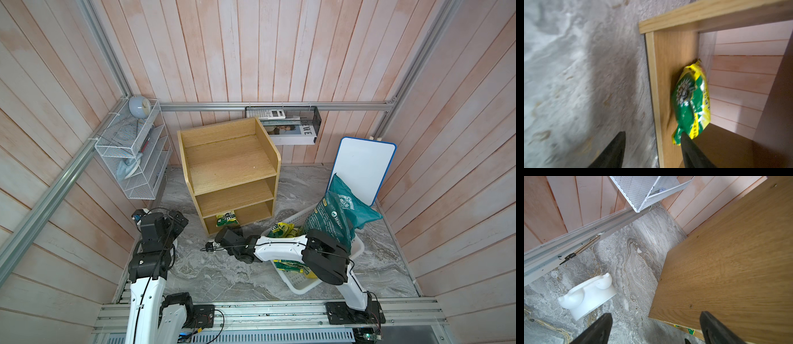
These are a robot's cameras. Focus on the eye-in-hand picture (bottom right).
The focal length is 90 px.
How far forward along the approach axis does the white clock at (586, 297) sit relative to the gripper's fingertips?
62 mm.

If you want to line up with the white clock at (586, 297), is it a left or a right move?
Left.

